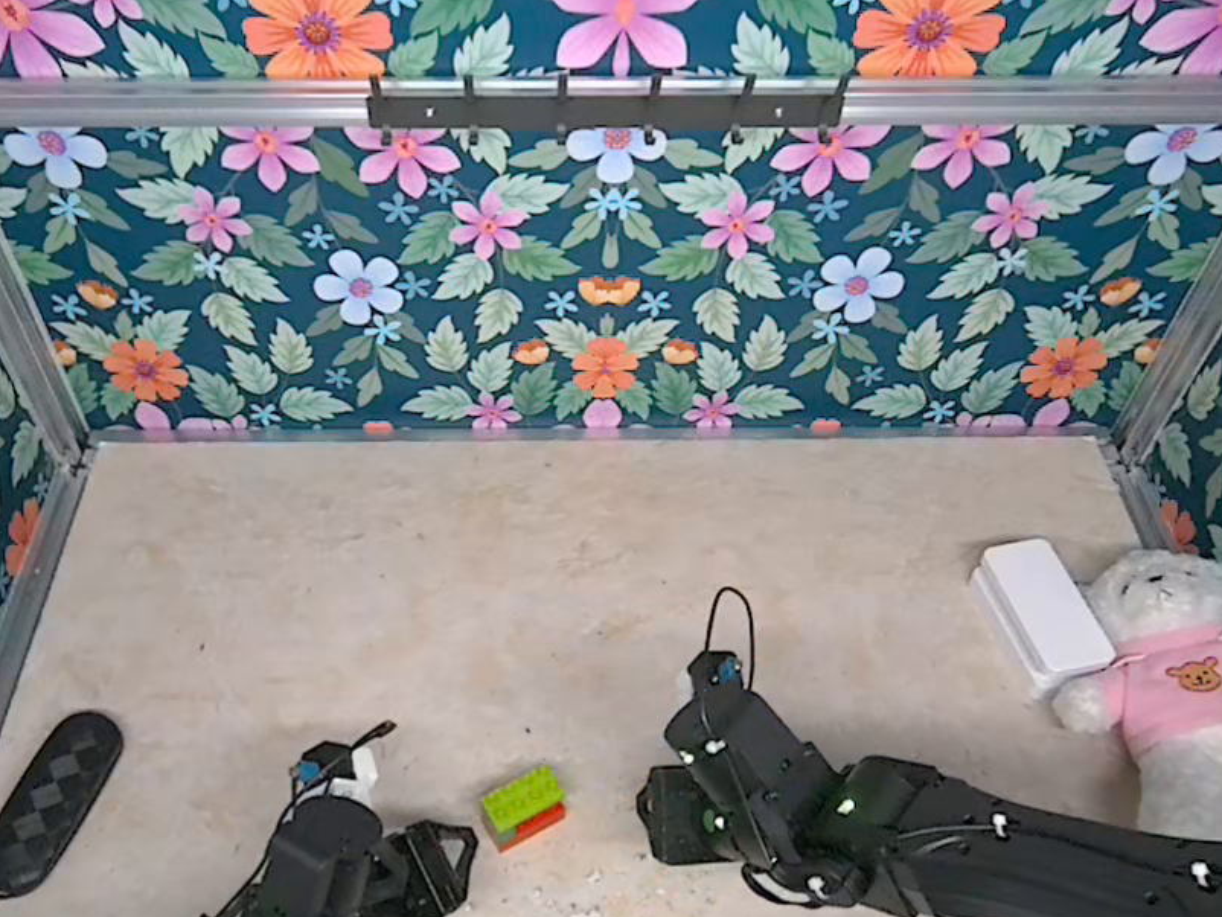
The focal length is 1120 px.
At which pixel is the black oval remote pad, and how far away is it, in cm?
(79, 756), 95.1 cm
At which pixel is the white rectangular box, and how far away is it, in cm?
(1036, 603), 103.4 cm
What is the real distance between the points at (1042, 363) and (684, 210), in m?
0.440
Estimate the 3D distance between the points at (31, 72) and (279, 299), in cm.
28.9
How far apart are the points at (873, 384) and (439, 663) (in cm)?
56.3
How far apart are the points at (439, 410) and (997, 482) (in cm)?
60.6
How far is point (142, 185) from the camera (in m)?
1.020
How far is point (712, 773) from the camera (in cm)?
67.9
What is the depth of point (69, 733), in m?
0.964
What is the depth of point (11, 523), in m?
1.164
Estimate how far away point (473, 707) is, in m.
1.020
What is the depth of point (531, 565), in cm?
112.4
